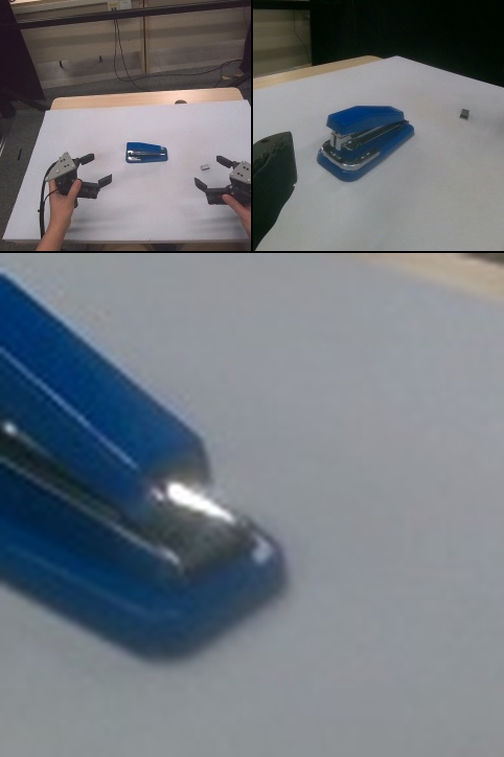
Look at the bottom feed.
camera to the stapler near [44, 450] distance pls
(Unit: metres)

The stapler near [44, 450] sits about 0.269 metres away.

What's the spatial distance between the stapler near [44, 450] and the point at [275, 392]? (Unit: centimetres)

The distance is about 11.9 centimetres.

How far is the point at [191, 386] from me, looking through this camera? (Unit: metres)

Looks like 0.372 metres.

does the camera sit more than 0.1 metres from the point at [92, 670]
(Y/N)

Y

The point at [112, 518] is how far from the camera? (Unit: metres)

That's 0.266 metres.

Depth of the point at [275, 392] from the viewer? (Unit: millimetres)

Roughly 371 millimetres from the viewpoint.

